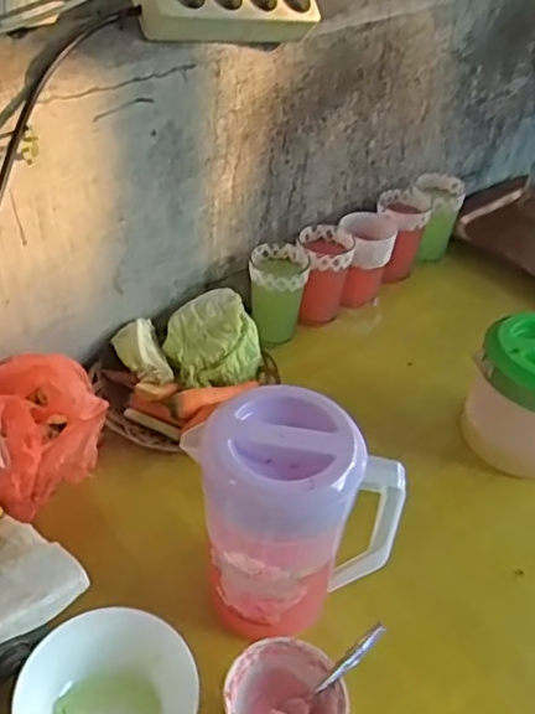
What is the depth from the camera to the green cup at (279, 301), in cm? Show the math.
Opposite edges: (277, 243), (277, 346)
True size across the line of sight ≈ 13.9 cm
Size in pixels = 346 - 243 = 103 px
Focal length ≈ 720 px
Distance = focal length * true size / size in pixels = 720 * 13.9 / 103 = 97.2 cm
